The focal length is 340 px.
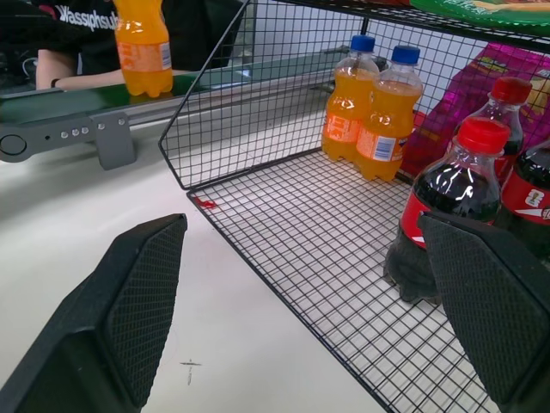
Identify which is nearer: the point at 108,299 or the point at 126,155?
the point at 108,299

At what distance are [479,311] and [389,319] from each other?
0.241m

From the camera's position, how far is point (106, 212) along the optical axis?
0.388 metres

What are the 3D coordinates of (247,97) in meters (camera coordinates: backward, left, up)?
(-0.535, 0.036, 0.171)

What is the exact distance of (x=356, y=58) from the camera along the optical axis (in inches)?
16.84

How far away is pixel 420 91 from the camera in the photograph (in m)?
0.392

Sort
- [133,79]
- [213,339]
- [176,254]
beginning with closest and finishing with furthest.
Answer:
[176,254] → [213,339] → [133,79]

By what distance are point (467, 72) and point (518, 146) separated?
14.4 centimetres

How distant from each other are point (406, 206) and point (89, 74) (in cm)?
95.3

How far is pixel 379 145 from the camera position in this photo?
0.419 metres

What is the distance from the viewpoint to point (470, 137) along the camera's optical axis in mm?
230

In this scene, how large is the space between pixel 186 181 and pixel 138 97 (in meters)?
0.128

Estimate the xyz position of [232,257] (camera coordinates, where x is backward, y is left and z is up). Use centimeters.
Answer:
(-33.9, 3.8, -5.1)

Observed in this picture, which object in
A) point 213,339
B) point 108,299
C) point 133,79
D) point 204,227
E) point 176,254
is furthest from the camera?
point 133,79

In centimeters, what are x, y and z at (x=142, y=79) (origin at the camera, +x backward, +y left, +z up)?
(-44.7, 17.0, 16.7)

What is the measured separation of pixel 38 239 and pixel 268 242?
9.38 inches

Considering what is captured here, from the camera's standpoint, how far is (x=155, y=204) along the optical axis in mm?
403

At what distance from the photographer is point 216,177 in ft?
1.465

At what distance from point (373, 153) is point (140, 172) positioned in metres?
0.306

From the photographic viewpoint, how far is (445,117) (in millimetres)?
430

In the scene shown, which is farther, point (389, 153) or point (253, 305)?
point (389, 153)

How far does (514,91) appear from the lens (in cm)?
30.1
